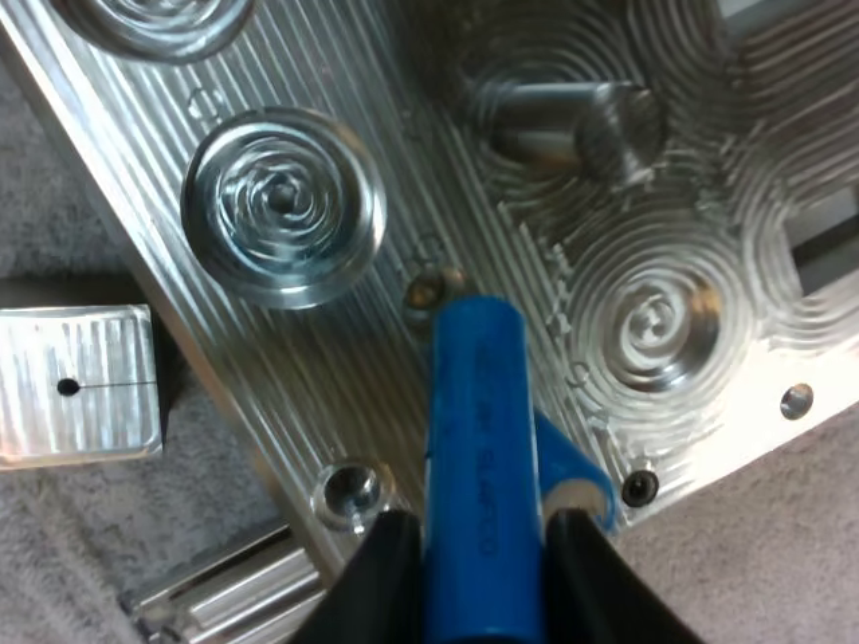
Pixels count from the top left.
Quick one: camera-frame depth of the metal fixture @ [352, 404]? 0.182 metres
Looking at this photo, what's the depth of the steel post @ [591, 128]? 0.134 metres
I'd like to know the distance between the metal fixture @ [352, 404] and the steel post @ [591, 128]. 0.082 metres
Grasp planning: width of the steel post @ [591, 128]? 0.016 metres
